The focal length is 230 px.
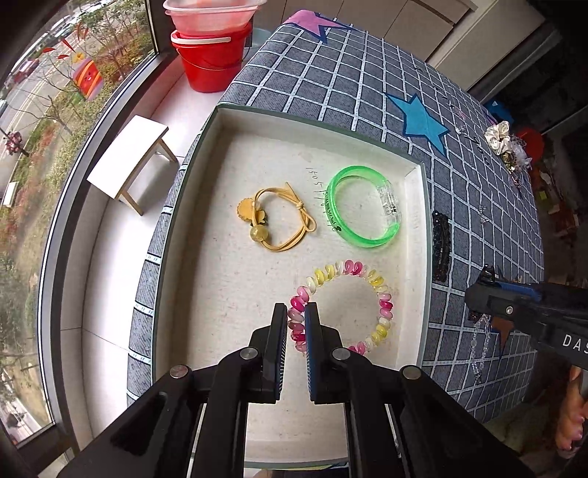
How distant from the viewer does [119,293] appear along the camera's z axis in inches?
24.33

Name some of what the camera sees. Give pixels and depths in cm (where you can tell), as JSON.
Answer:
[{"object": "pink-and-yellow bead bracelet", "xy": [343, 305]}, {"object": "white tray", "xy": [206, 257], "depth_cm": 17.1}, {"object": "green bangle", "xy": [362, 207]}]

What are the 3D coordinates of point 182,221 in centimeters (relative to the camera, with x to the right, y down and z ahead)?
(-8.4, -2.2, 15.1)

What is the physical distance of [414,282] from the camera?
196 mm

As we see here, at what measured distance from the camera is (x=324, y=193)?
0.201m

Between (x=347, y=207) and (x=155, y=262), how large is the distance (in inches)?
6.97

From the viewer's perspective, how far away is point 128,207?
2.203 feet

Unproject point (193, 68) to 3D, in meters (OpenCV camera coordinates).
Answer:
(-0.433, -0.768, 0.649)

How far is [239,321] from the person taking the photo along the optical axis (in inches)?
6.59

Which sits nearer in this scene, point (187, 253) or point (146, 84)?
point (187, 253)

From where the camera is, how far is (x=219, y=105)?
0.160 metres

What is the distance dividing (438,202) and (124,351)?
97.8 cm

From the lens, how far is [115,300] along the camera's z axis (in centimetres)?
60.9

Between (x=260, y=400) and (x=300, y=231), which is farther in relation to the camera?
(x=300, y=231)

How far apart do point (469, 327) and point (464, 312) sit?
27 millimetres

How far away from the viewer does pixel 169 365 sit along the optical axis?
0.142 metres

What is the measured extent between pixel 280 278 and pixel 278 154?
114 mm

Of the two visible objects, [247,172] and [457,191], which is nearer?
[247,172]
